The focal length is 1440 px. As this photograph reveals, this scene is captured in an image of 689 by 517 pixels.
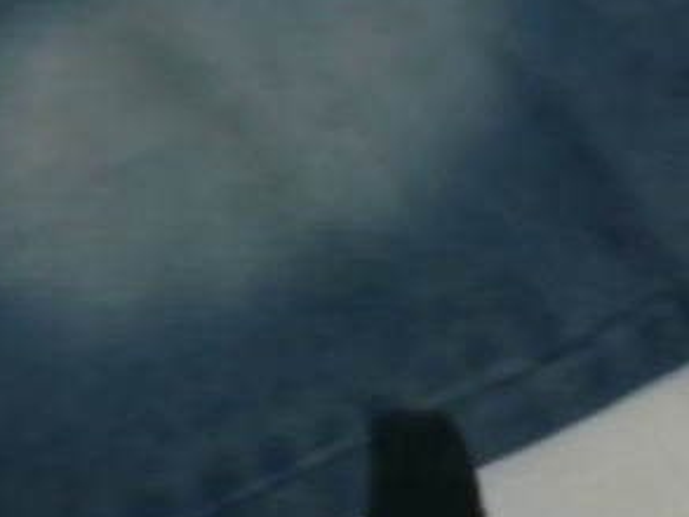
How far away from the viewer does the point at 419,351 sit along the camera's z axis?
365 millimetres

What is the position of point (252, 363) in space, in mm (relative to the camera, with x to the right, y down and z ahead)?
(-22, 26, 351)

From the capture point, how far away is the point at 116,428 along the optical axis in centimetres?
33.7

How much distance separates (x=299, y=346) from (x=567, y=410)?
0.074 m

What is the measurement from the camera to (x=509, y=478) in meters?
0.373

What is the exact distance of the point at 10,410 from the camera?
33.0cm

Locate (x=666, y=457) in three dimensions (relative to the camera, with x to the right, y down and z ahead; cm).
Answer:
(8.3, 5.1, 38.9)

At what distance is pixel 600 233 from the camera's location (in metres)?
0.387

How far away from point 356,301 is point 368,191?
0.029 meters

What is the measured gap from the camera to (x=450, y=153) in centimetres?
37.5

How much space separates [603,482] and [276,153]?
0.119m

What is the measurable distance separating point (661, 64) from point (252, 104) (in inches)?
4.51

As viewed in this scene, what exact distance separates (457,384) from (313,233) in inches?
2.06

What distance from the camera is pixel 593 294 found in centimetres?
38.5

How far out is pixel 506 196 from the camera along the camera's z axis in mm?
379

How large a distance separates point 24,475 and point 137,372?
35 millimetres

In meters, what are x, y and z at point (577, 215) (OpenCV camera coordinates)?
(0.061, -0.012, 0.386)

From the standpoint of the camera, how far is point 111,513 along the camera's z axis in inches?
13.17
